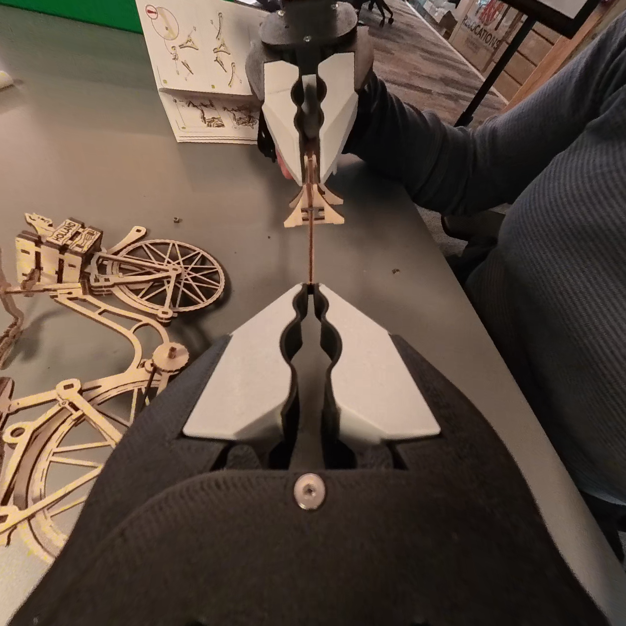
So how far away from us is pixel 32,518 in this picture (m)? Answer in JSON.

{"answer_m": 0.088}

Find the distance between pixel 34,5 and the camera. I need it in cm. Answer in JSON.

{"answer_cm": 29.1}

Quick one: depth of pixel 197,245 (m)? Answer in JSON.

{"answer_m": 0.205}

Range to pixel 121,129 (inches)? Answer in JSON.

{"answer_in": 9.6}

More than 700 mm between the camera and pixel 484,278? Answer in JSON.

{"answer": false}

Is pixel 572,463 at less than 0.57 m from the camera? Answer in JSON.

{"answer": true}

